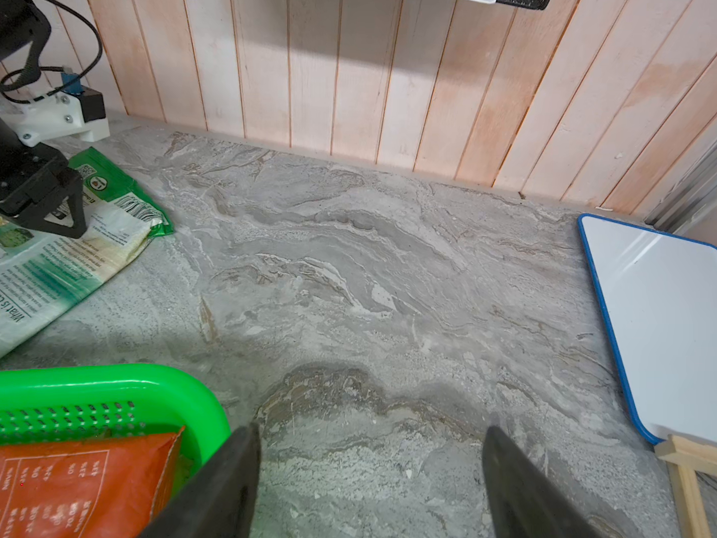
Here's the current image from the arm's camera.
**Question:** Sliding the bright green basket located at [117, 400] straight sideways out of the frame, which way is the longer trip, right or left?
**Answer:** right

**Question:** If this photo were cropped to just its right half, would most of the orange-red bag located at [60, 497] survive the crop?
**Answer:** no

